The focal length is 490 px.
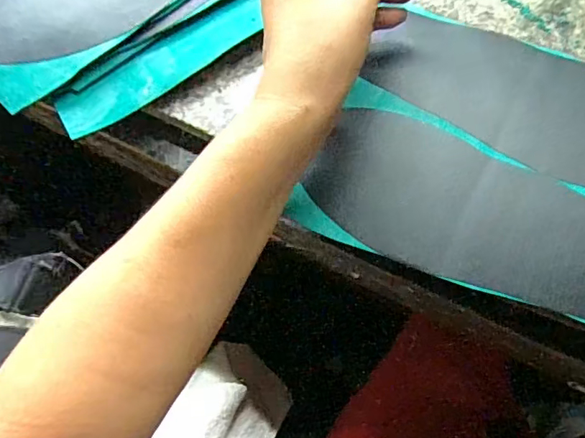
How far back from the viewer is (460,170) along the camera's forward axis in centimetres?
29.8

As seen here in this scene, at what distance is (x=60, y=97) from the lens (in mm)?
382

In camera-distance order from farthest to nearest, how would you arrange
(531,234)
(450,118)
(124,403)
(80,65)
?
(80,65), (450,118), (531,234), (124,403)

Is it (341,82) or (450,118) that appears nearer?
(341,82)

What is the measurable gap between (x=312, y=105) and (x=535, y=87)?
16.5 centimetres

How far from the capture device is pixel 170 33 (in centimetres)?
39.5

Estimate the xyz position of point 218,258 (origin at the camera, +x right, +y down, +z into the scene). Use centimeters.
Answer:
(-3.7, 2.1, 27.0)

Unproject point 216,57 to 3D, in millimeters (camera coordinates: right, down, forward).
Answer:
(-53, -121, 393)

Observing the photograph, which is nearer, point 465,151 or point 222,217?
point 222,217

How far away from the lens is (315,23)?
26.0 centimetres

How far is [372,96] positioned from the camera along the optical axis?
0.330 metres

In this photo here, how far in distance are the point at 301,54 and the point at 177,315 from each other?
0.146 metres

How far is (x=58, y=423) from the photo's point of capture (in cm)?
23.5

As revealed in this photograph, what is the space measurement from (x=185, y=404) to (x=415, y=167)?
0.991 feet

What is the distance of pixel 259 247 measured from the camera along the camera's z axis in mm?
288

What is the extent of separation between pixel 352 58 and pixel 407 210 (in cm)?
9.6

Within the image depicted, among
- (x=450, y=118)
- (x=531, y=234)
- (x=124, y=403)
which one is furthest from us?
(x=450, y=118)

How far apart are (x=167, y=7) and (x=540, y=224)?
1.018ft

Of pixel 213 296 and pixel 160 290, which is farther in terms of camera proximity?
pixel 213 296

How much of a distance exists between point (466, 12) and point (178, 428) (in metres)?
0.417

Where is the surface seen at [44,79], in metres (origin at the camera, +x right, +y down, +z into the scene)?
(-0.164, -0.094, 0.376)

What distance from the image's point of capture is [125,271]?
0.826ft

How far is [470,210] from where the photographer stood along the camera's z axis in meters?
0.287
